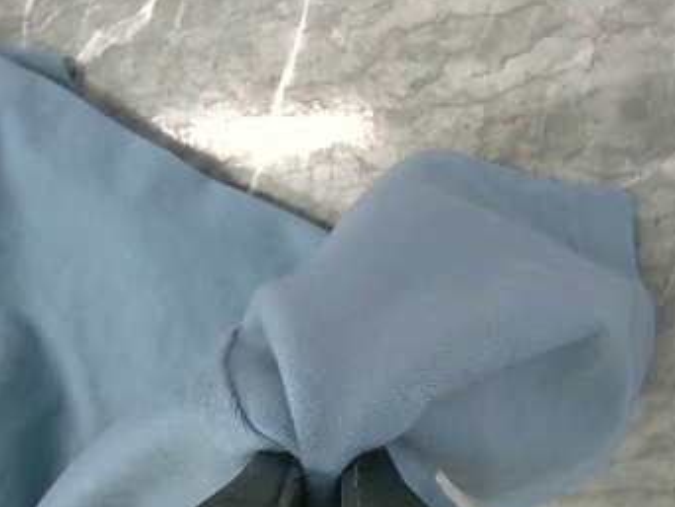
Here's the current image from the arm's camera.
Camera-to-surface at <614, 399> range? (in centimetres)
22.2 centimetres
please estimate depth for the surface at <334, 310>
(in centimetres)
14.6 centimetres
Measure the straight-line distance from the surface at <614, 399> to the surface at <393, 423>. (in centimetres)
11.8 centimetres
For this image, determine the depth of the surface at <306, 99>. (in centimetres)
28.3 centimetres
